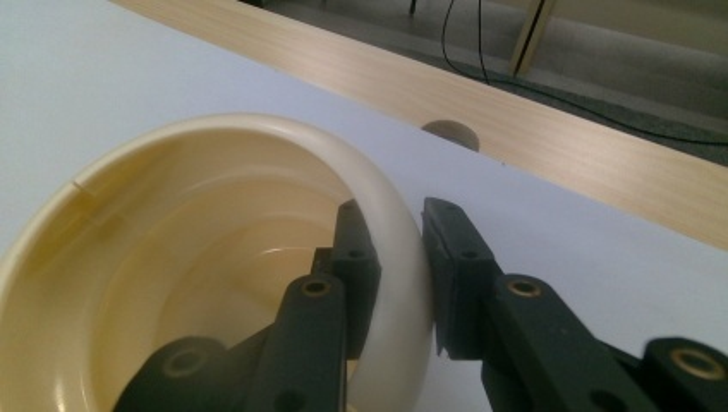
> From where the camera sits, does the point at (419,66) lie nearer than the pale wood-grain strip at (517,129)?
no
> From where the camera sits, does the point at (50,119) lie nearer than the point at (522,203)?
no
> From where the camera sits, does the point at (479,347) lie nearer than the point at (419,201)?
yes
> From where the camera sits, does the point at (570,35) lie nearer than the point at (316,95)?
no
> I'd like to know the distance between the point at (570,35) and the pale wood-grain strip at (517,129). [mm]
~1554 millimeters
